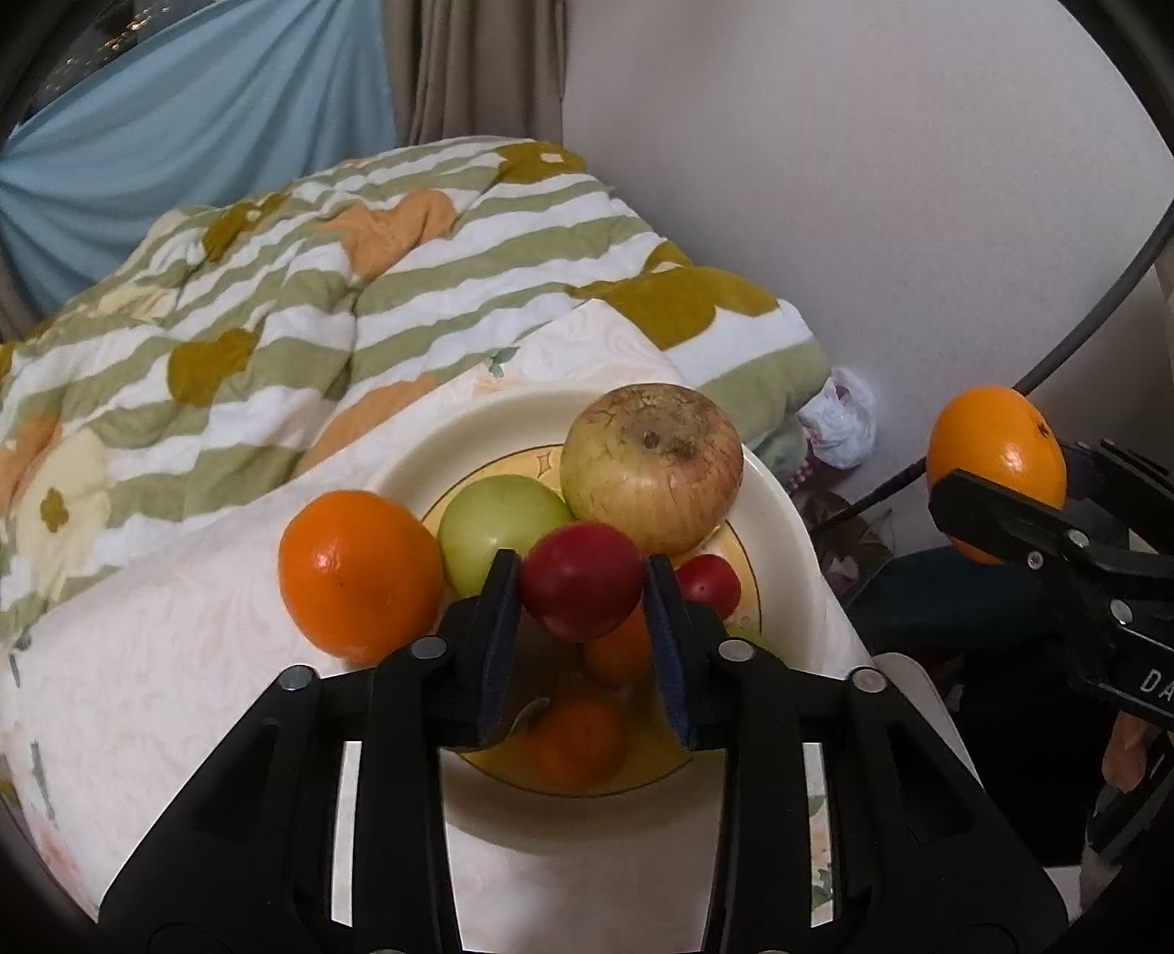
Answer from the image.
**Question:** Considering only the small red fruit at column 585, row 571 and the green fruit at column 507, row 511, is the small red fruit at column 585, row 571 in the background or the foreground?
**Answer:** The foreground.

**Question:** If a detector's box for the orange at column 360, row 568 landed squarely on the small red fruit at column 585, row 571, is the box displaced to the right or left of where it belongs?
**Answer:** Right.

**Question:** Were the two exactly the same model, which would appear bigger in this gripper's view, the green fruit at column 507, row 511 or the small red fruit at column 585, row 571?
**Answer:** The small red fruit.

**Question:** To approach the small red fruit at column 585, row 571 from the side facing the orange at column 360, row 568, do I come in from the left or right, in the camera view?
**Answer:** Left.

